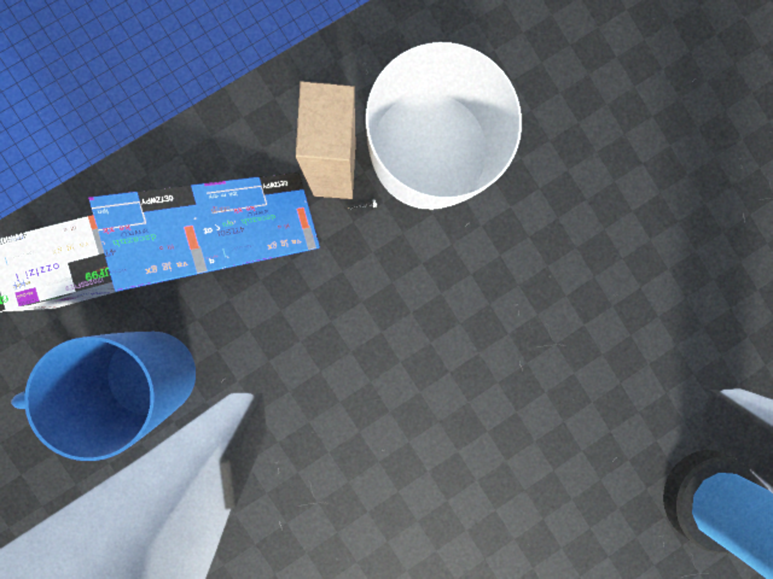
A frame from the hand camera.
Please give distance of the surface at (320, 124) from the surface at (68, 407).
0.284 m.
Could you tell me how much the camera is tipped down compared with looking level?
86°.
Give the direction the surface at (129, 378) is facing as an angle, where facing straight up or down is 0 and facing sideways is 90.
0°.
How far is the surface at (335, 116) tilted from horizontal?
0°.
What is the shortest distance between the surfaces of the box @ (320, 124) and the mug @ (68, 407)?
0.173 m.
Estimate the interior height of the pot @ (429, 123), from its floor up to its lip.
0.069 m.
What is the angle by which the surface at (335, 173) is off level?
90°.
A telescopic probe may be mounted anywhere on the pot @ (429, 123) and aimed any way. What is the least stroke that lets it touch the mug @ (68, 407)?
0.220 m.
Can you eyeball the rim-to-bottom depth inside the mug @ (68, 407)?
0.085 m.
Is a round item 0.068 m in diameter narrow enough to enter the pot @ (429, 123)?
Yes.
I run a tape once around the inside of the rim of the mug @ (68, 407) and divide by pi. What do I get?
0.081 m.
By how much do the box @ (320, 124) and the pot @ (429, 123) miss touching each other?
0.009 m.
